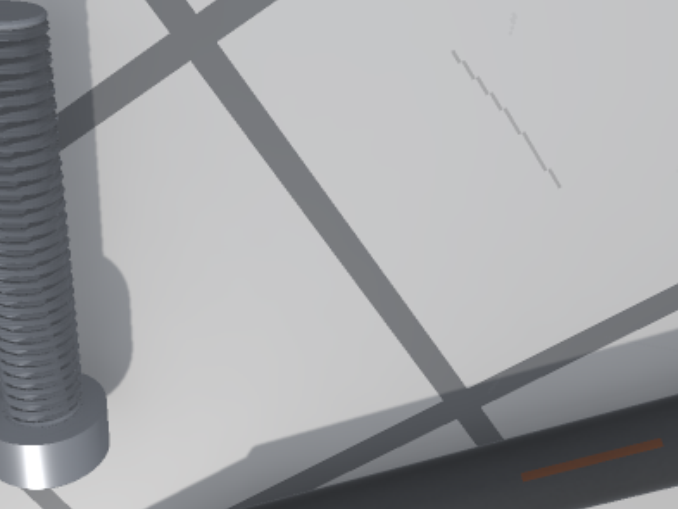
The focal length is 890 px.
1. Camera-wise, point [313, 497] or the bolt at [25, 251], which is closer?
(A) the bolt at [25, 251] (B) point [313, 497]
A
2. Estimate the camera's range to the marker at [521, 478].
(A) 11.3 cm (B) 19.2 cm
A
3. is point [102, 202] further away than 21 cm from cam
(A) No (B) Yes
A
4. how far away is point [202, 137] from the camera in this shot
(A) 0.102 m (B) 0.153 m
A
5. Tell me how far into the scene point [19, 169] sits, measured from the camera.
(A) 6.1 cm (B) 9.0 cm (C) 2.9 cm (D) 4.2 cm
B
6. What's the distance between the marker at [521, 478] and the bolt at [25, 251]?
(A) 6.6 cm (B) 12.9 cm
A
